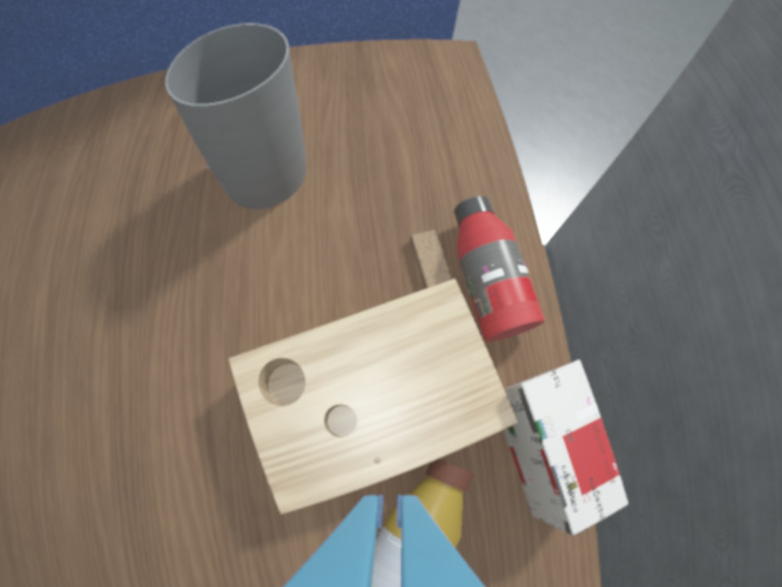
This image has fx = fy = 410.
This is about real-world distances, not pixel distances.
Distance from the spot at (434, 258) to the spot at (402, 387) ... 11.4 centimetres
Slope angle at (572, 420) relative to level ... 0 deg
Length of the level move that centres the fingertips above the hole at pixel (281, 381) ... 8.0 centimetres
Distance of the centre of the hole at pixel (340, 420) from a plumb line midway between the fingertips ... 3.9 centimetres
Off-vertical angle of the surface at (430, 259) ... 90 deg
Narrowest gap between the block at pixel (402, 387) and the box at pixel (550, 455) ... 0.5 centimetres
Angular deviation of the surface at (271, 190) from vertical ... 3 deg
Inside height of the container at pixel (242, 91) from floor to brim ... 12.4 centimetres
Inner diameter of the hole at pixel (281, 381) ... 3.0 centimetres
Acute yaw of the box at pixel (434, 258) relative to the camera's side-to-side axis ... 75 deg
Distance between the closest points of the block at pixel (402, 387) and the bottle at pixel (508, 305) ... 1.2 centimetres
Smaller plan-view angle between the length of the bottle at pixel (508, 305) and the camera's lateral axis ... 76 deg
